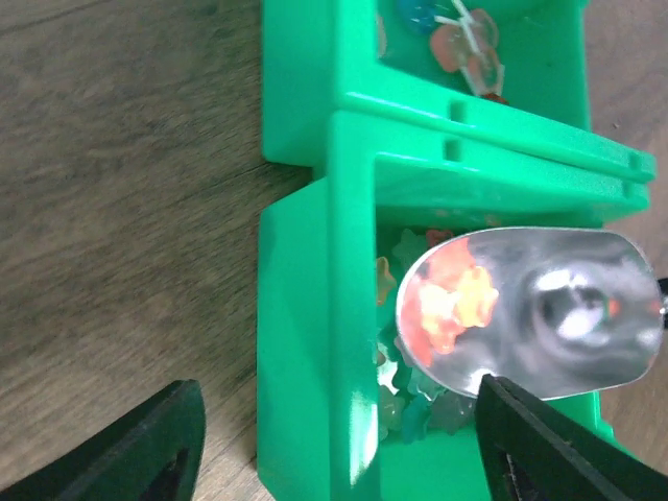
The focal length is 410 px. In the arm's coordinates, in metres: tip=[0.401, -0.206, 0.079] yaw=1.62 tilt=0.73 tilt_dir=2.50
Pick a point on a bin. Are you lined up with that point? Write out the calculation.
Bin: pixel (392, 176)
Going straight down, the gripper lands at: (340, 403)
Gap right in the image ≈ 0.017 m
Gap up in the image ≈ 0.056 m
Image right, in the arm's axes = (cos(yaw), sin(yaw)) = (cos(1.62), sin(1.62)) = (-0.049, 0.999)
Image up, in the arm's axes = (-sin(yaw), cos(yaw)) = (-0.999, -0.049)
Move = gap right × image right + gap up × image up = 0.017 × (-0.049, 0.999) + 0.056 × (-0.999, -0.049) = (-0.057, 0.014) m
Goal = tip + move = (0.401, -0.206) + (-0.057, 0.014) = (0.344, -0.192) m
Length of the move = √((-0.057)² + 0.014²) = 0.059 m
Lined up (within 0.02 m)? 0.059 ≥ 0.02, so no
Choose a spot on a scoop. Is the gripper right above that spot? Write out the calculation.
Scoop: pixel (553, 310)
Going straight down, the gripper lands at: (340, 403)
Gap right in the image ≈ 0.096 m
Gap up in the image ≈ 0.018 m
Image right, in the arm's axes = (cos(yaw), sin(yaw)) = (cos(1.62), sin(1.62)) = (-0.049, 0.999)
Image up, in the arm's axes = (-sin(yaw), cos(yaw)) = (-0.999, -0.049)
Move = gap right × image right + gap up × image up = 0.096 × (-0.049, 0.999) + 0.018 × (-0.999, -0.049) = (-0.023, 0.095) m
Goal = tip + move = (0.401, -0.206) + (-0.023, 0.095) = (0.378, -0.111) m
Length of the move = √((-0.023)² + 0.095²) = 0.098 m
Lined up (within 0.02 m)? 0.098 ≥ 0.02, so no
